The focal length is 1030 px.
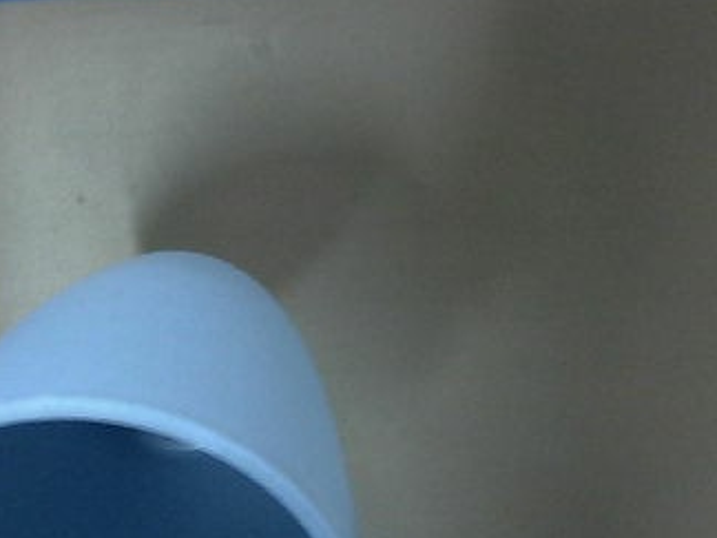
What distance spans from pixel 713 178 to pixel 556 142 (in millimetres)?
43

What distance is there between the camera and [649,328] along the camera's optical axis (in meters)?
0.291

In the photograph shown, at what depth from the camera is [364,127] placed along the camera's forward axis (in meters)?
0.273

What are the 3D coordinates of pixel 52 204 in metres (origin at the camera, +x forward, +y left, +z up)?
(0.275, 0.084, 0.018)

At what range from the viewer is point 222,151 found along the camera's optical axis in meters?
0.273

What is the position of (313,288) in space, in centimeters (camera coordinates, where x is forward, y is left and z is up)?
(28.4, 1.3, -0.5)

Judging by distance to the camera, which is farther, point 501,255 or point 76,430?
point 501,255

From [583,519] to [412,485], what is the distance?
0.165 ft

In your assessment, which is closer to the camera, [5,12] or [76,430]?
[76,430]

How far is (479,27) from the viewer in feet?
0.878

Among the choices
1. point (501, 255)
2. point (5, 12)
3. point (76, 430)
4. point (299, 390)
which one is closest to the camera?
point (299, 390)

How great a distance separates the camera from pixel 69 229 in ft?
0.908

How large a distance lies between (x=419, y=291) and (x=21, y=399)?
16.4 centimetres

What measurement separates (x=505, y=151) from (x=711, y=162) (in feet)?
0.178

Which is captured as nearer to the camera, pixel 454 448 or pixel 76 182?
pixel 76 182

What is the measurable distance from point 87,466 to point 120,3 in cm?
11.8

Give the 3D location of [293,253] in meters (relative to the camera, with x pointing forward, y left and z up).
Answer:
(0.281, 0.018, 0.004)

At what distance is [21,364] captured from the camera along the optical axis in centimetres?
15.1

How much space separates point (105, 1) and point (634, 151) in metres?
0.145

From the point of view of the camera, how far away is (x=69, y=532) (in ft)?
0.705

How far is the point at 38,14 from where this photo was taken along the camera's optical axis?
0.857ft

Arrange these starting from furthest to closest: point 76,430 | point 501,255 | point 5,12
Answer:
point 501,255 → point 5,12 → point 76,430

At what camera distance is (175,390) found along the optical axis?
0.478 feet
